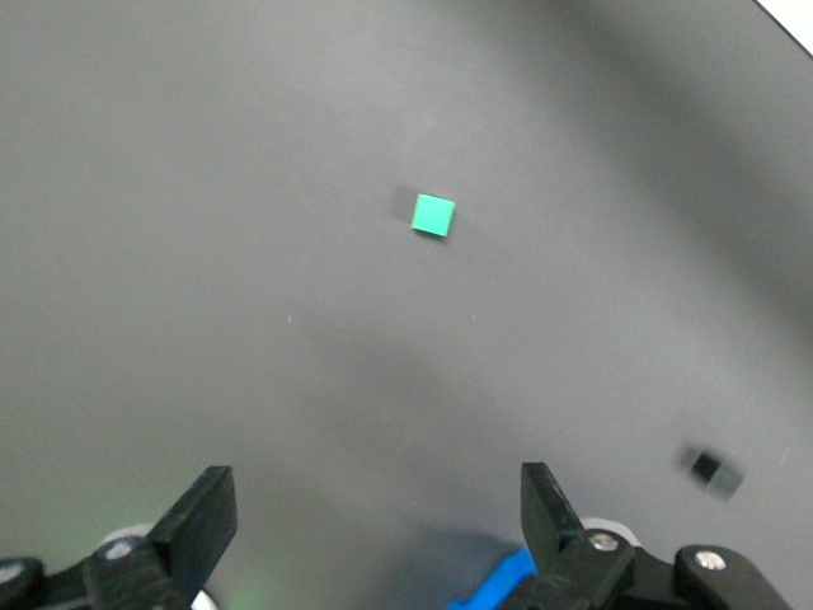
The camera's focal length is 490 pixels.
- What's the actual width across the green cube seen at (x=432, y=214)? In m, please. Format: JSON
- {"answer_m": 0.041}
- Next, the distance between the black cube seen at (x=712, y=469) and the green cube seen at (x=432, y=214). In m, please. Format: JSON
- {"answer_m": 0.464}
